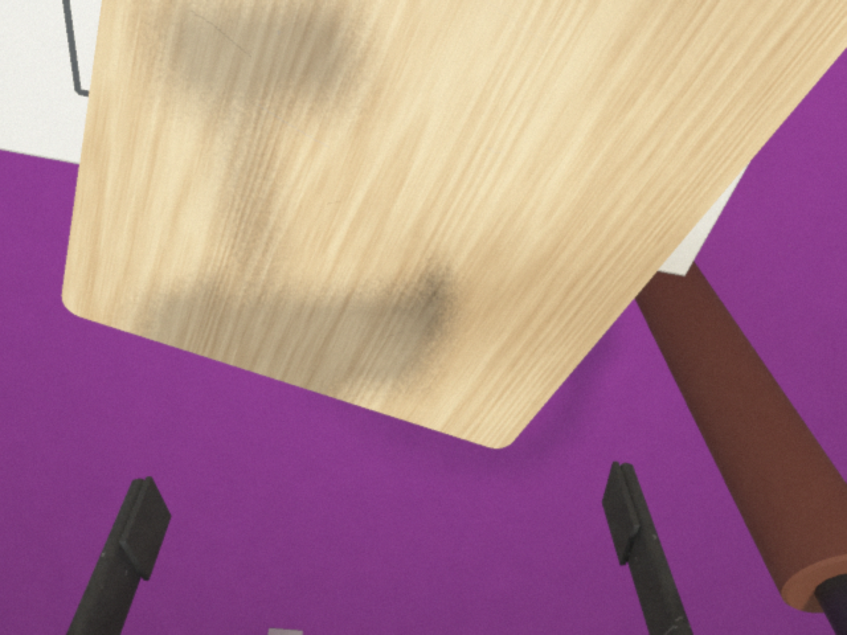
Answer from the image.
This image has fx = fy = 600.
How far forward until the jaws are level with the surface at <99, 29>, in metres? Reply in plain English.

The approach-axis offset between the TCP and the surface at <99, 29> is 0.185 metres.

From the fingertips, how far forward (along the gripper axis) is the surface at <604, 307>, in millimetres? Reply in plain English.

Measured along the approach axis, the fingertips are short of the surface at <604, 307> by 179 millimetres.

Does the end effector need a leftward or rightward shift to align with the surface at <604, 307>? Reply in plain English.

In this image, the surface at <604, 307> sits on the gripper's right.

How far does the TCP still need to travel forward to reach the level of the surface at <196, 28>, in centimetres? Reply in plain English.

Depth-wise, along the approach, the surface at <196, 28> lies in front of the fingers by 18.4 centimetres.

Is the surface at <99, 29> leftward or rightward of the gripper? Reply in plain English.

The surface at <99, 29> lies to the gripper's left.

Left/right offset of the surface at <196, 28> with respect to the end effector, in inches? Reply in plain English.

The left/right displacement of the surface at <196, 28> relative to the tool tip is 3.1 inches left.

